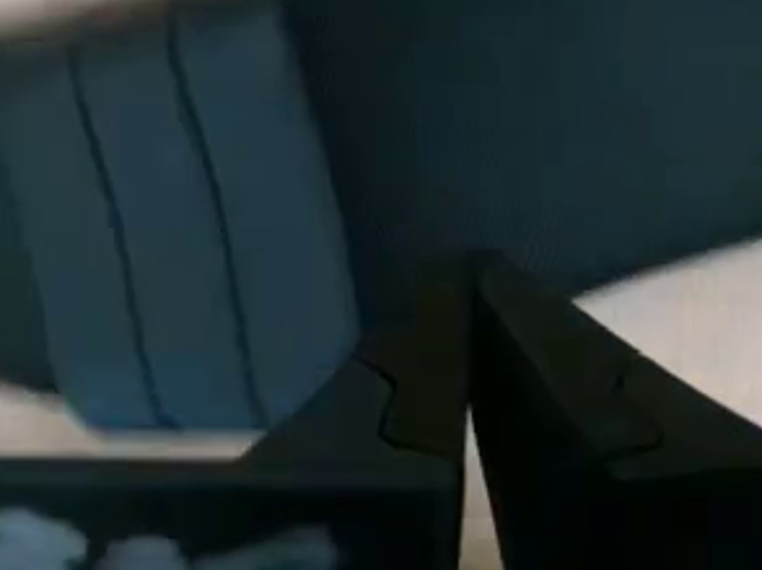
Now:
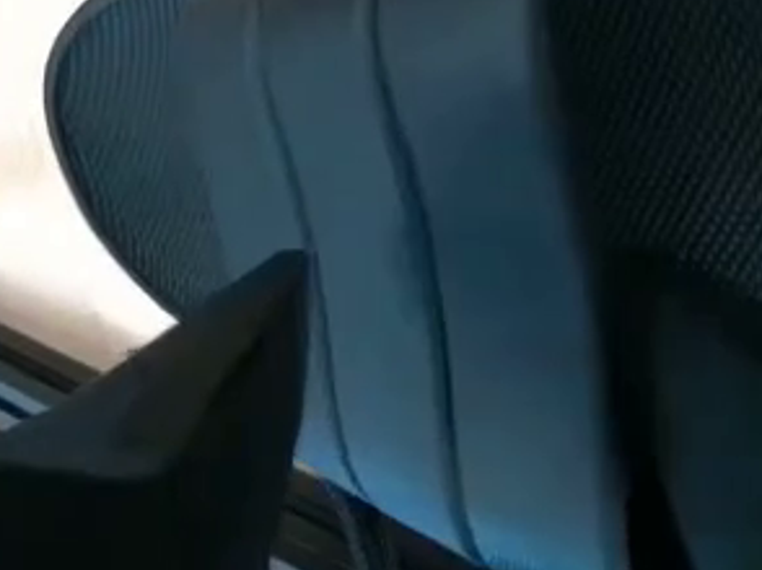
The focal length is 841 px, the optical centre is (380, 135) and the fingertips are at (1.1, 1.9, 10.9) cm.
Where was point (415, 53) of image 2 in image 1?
[210, 77]
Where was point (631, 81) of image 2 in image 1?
[337, 82]
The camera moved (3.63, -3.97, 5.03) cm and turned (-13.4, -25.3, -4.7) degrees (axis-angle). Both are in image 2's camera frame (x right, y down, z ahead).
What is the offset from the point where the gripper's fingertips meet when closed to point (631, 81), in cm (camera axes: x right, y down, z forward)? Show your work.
Same point in image 1: (337, 82)
Lens distortion: small
Corrected for the turn = (337, 82) rotated by (13.4, 25.3, 4.7) degrees = (749, -126)
Disparity in y = -126 − 81 = -207 px
Pixels from centre = -126 − 135 = -261 px
Depth = (focal length × move down − pixels from centre × move ahead) / disparity = (841 × (-3.97) − (-261) × 5.03) / (-207) = (-3338.77 − (-1312.83)) / (-207) = -2025.94 / (-207) = 9.8 cm
Right of the camera = (x − centre x) × depth / focal length = (631 − 380) × 9.8 / 841 = 2.9 cm
Down from the camera = (y − centre y) × depth / focal length = (81 − 135) × 9.8 / 841 = -0.6 cm
From the fingertips = (right, down, depth) − fingertips = (2.9, -0.6, 9.8) − (1.1, 1.9, 10.9) = (1.8, -2.5, -1.1) cm
Between the fingers? no
